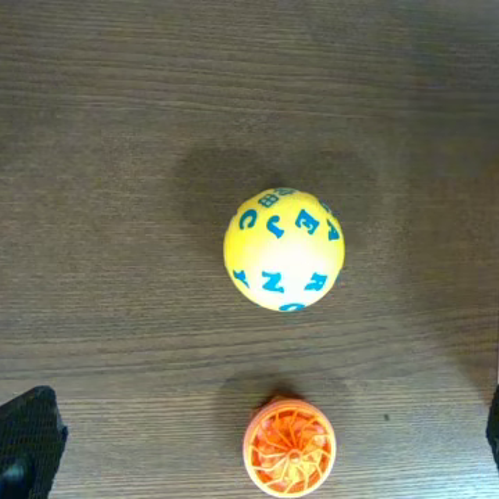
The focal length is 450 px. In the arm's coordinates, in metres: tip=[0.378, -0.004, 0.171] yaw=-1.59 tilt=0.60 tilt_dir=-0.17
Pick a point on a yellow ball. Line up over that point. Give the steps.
Yellow ball: at (283, 241)
Going straight down, the gripper lands at: (247, 346)
Gap right in the image ≈ 0.014 m
Gap up in the image ≈ 0.054 m
Image right, in the arm's axes = (cos(yaw), sin(yaw)) = (cos(-1.59), sin(-1.59)) = (-0.019, -1.000)
Image up, in the arm's axes = (-sin(yaw), cos(yaw)) = (1.000, -0.019)
Move = gap right × image right + gap up × image up = 0.014 × (-0.019, -1.000) + 0.054 × (1.000, -0.019) = (0.054, -0.015) m
Target = tip + move = (0.378, -0.004) + (0.054, -0.015) = (0.432, -0.019) m
Length of the move = √(0.054² + (-0.015)²) = 0.056 m
Already lined up (within 0.02 m)? 0.056 ≥ 0.02, so no
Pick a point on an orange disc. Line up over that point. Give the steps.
Orange disc: at (289, 448)
Going straight down, the gripper lands at: (247, 346)
Gap right in the image ≈ 0.023 m
Gap up in the image ≈ -0.053 m
Image right, in the arm's axes = (cos(yaw), sin(yaw)) = (cos(-1.59), sin(-1.59)) = (-0.019, -1.000)
Image up, in the arm's axes = (-sin(yaw), cos(yaw)) = (1.000, -0.019)
Move = gap right × image right + gap up × image up = 0.023 × (-0.019, -1.000) + (-0.053) × (1.000, -0.019) = (-0.053, -0.022) m
Target = tip + move = (0.378, -0.004) + (-0.053, -0.022) = (0.325, -0.026) m
Length of the move = √((-0.053)² + (-0.022)²) = 0.057 m
Already lined up (within 0.02 m)? 0.057 ≥ 0.02, so no
